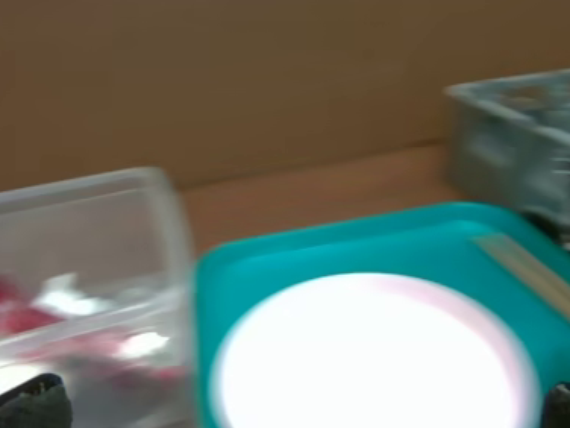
In camera coordinates, the spot at (263, 322) has a depth of three hundred forty-three millimetres.
The spot at (49, 173) is at a depth of five hundred seventy-eight millimetres.
Between the spot at (457, 201) and the spot at (8, 260), the one lying at greater depth is the spot at (457, 201).
For the spot at (70, 260) versus the spot at (472, 140), the deeper object is the spot at (472, 140).
In camera coordinates, the spot at (288, 299) has a depth of three hundred sixty-one millimetres.
